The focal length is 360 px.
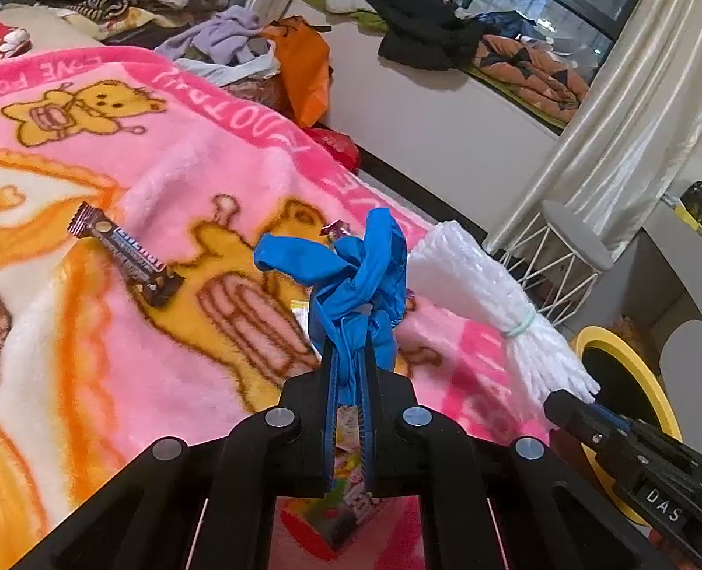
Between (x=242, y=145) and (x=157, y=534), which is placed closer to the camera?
(x=157, y=534)

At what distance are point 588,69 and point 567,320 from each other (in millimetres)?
1125

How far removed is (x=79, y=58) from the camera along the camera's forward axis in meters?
0.373

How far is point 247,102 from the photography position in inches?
16.12

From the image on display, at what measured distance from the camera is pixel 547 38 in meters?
1.086

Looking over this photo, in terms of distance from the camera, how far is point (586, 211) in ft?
3.853

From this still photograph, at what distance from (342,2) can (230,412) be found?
1.726 meters

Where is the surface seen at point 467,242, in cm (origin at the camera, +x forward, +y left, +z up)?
(17.0, -5.8, 2.0)

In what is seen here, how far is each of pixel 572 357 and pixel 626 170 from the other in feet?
4.355

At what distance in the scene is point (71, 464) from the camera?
0.110 m

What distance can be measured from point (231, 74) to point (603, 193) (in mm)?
1460

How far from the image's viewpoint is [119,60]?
16.05 inches

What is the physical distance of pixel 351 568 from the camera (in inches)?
5.32

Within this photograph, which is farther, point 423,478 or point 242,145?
point 242,145

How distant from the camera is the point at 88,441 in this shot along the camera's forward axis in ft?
0.393

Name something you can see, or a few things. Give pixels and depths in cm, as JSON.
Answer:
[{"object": "dark chocolate bar wrapper", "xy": [132, 258], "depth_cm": 18.0}, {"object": "pink blanket", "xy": [109, 370], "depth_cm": 14.4}, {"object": "crumpled blue glove", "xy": [360, 270], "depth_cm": 12.6}]

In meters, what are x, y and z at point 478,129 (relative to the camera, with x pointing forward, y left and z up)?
(1.321, -0.534, 0.636)
